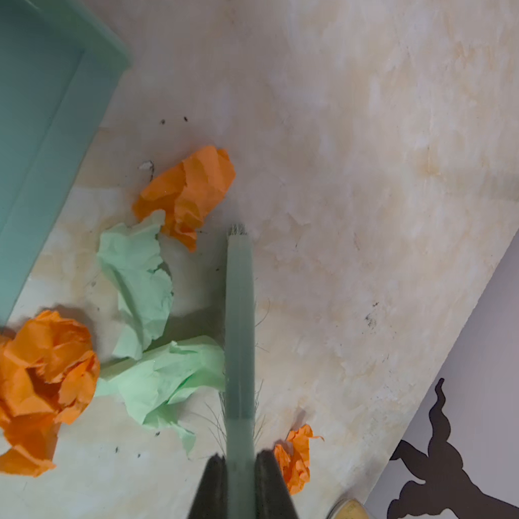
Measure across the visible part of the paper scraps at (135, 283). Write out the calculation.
Physical span ≈ 6.3 cm
Opposite edges: (128, 226), (145, 350)
Span in the image = sqrt((145 - 128)^2 + (350 - 226)^2) = 125 px
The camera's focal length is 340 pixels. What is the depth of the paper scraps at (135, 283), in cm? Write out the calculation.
Distance = focal length * physical span / span in the image = 340 * 6.3 / 125 = 17.1 cm
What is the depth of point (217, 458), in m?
0.089
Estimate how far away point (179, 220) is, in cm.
17.3
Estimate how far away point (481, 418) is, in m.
0.524
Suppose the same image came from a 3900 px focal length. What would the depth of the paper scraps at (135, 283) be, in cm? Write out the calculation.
Distance = focal length * physical span / span in the image = 3900 * 6.3 / 125 = 196.6 cm
